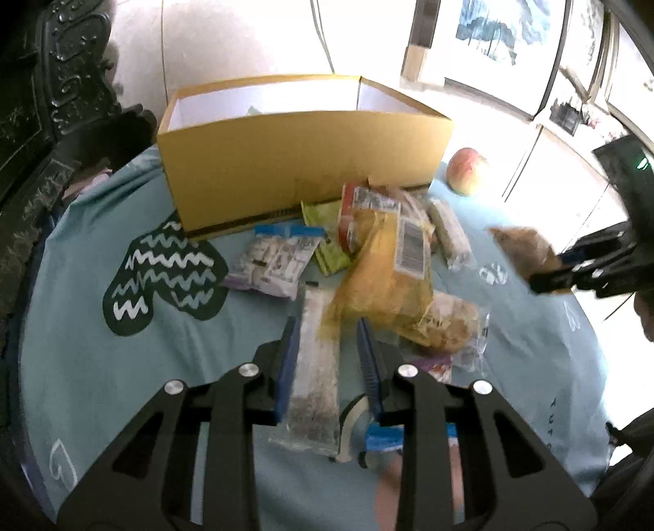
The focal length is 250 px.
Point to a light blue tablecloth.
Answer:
(102, 360)

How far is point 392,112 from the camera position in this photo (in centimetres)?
21.1

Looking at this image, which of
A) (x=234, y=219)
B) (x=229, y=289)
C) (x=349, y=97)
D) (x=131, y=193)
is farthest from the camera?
(x=349, y=97)

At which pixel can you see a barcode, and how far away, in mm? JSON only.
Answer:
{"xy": [411, 248], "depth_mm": 171}

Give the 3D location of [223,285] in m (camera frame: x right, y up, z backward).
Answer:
(-0.089, -0.022, -0.204)

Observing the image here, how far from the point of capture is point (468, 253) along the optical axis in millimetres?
241

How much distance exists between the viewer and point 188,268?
0.210 meters

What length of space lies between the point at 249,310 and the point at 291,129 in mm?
153

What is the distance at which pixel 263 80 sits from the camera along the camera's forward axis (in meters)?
0.312

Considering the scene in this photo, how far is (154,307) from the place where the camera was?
6.90 inches

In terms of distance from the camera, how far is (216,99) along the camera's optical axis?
30.2 centimetres

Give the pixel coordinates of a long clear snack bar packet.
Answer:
(315, 368)

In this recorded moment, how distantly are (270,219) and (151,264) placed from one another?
0.131 m

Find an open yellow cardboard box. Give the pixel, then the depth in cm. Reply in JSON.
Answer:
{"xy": [294, 172], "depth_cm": 22.2}

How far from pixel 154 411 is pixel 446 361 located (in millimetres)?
187

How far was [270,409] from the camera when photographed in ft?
0.205

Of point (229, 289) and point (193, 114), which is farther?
point (193, 114)

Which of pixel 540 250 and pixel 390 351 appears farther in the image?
pixel 540 250

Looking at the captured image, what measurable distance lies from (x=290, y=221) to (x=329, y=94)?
27.4cm

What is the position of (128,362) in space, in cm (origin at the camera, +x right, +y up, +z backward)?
(-16.2, -8.3, -14.5)

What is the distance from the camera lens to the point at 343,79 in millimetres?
358
